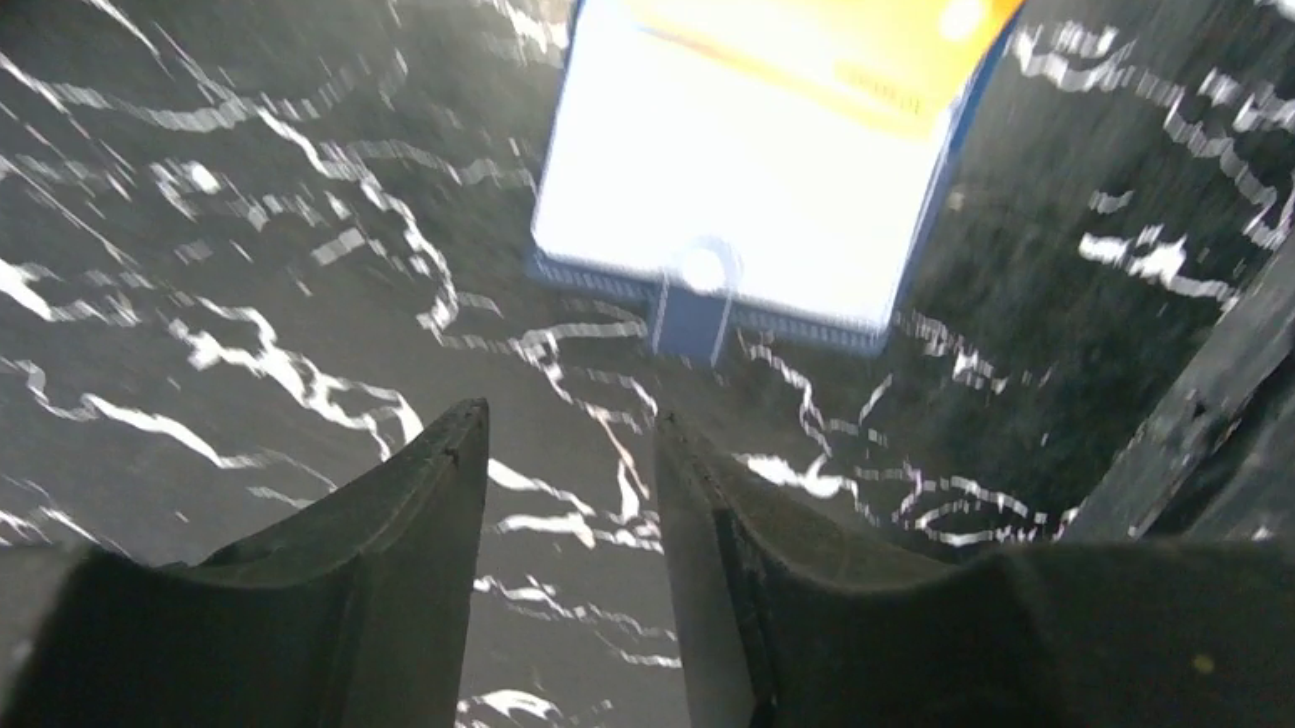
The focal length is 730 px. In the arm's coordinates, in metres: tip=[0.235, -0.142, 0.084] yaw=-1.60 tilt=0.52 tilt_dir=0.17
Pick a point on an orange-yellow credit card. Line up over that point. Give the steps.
Orange-yellow credit card: at (859, 12)
Where the gripper would land: (596, 309)
Offset right in the image ≈ 0.061 m
Offset up in the image ≈ 0.080 m
Image right, in the arm's axes = (cos(yaw), sin(yaw)) = (cos(-1.60), sin(-1.60)) = (-0.029, -1.000)
Image up, in the arm's axes = (-sin(yaw), cos(yaw)) = (1.000, -0.029)
Move = offset right * image right + offset up * image up = 0.061 * (-0.029, -1.000) + 0.080 * (1.000, -0.029) = (0.078, -0.063) m
New position = tip + move = (0.235, -0.142) + (0.078, -0.063) = (0.313, -0.205) m
Length of the move = sqrt(0.078^2 + (-0.063)^2) = 0.100 m
Lined up before the move (within 0.02 m)? 0.100 >= 0.02, so no
